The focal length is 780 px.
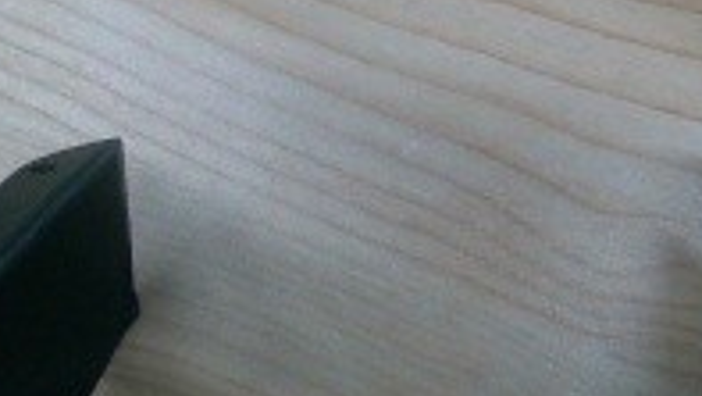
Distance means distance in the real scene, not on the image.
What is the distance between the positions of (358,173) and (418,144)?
0.01 metres

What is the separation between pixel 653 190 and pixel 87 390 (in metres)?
0.08

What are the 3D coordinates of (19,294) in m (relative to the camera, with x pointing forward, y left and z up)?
(0.069, 0.029, -0.008)

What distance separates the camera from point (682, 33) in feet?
0.40

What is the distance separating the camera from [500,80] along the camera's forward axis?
118 millimetres

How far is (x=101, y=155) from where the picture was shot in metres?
0.09

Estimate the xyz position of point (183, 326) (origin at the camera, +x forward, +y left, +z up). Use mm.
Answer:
(103, 22, -17)

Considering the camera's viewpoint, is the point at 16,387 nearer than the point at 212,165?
Yes

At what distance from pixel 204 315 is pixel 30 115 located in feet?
0.14

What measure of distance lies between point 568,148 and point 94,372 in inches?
2.80

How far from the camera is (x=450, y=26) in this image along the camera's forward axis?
12.2 centimetres

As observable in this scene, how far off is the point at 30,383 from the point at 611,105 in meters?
0.09

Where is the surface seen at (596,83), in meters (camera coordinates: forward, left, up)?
(0.118, -0.038, 0.018)

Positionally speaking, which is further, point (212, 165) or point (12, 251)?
point (212, 165)

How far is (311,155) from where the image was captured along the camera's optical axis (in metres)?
0.11

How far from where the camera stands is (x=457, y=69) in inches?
4.68

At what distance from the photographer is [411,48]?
12.1cm

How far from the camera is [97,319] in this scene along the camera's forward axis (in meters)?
0.09

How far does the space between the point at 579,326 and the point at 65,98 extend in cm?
8.2

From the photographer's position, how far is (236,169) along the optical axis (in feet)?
0.37

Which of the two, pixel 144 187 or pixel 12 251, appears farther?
pixel 144 187
